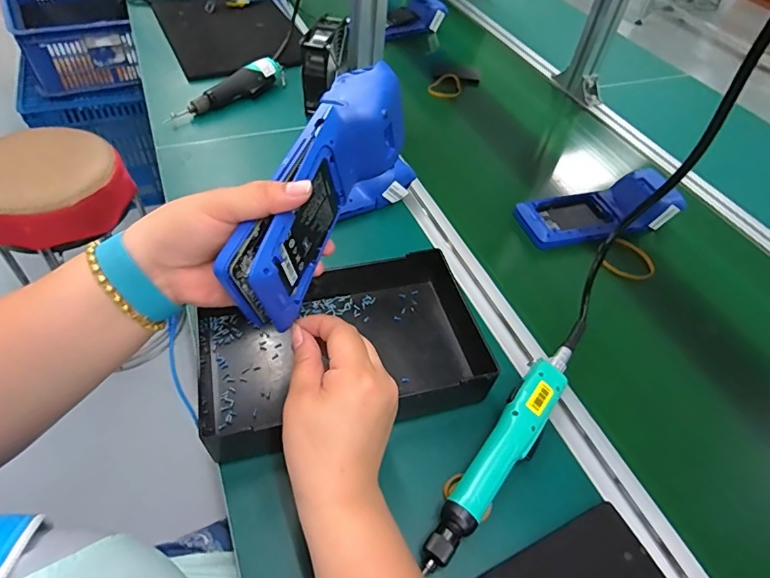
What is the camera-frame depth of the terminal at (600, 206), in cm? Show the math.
Edge pixels: (525, 233), (678, 191)
Real size across the view ≈ 21.7 cm
Size in the image = √((678 − 525)² + (233 − 191)²) = 159 px
Focal length ≈ 470 px
Depth = focal length × real size ÷ size in the image = 470 × 21.7 ÷ 159 = 64.1 cm
